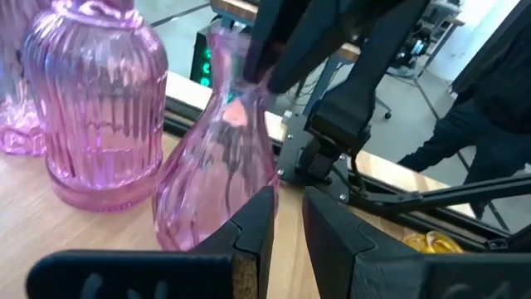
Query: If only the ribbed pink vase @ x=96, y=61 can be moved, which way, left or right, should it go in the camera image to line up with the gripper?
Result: Right
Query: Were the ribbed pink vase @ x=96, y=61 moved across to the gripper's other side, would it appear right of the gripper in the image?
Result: Yes
